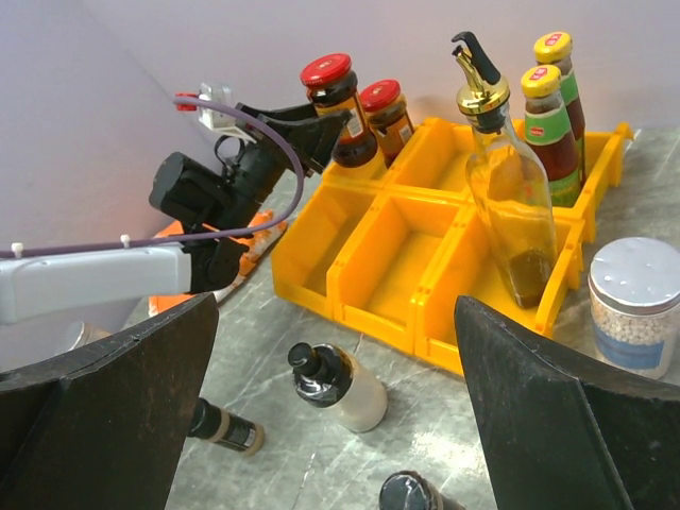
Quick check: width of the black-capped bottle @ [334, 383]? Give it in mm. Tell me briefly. The estimated width of the black-capped bottle @ [334, 383] is 57 mm.
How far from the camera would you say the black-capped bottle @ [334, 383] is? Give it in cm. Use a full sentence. The distance from the camera to the black-capped bottle @ [334, 383] is 39.1 cm.
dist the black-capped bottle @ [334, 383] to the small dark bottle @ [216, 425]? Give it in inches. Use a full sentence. Taking depth into account, the black-capped bottle @ [334, 383] and the small dark bottle @ [216, 425] are 6.2 in apart.
